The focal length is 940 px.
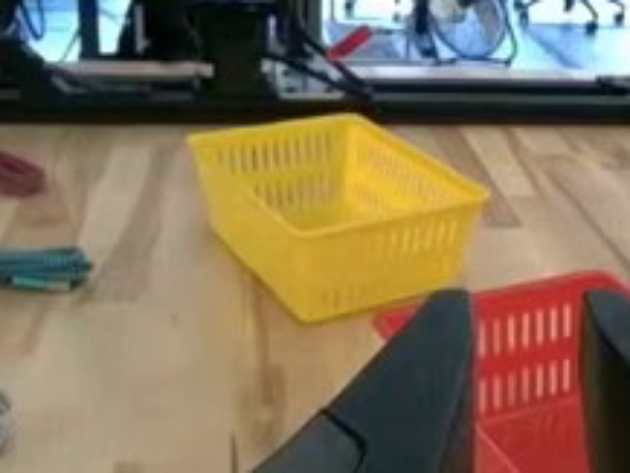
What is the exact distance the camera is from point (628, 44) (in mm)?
4221

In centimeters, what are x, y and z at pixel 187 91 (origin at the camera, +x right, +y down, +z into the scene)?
(-9.7, -11.6, 76.8)

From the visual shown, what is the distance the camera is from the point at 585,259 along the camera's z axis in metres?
0.537

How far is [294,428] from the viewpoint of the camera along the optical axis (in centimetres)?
39.6

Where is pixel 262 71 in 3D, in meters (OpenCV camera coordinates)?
(-0.038, -0.131, 0.750)

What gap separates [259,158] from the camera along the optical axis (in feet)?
1.909

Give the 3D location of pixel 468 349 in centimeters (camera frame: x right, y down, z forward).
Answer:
(1.5, 1.1, 9.0)

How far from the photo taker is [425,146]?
71.9 centimetres

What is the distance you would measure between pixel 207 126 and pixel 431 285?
0.309 m

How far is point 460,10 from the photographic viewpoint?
4153 millimetres

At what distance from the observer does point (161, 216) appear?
0.591 metres

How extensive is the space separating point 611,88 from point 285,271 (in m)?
0.461

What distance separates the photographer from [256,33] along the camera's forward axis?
73.6 centimetres

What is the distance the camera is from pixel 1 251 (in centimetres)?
54.7
